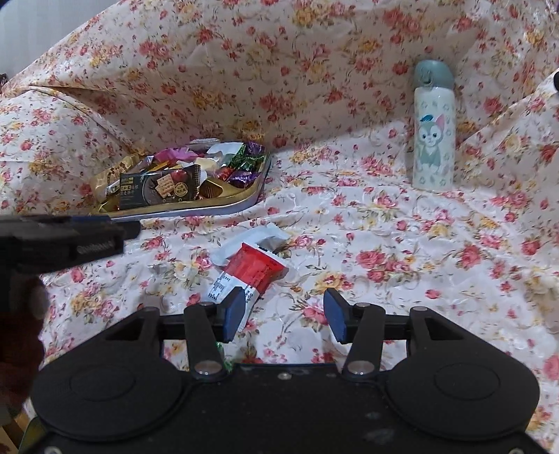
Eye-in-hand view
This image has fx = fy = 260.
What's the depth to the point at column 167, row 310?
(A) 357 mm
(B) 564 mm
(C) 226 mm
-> C
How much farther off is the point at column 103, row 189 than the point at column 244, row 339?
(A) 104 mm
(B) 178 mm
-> B
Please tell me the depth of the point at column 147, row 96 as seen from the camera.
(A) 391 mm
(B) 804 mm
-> A
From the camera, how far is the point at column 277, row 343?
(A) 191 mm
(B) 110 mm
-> A
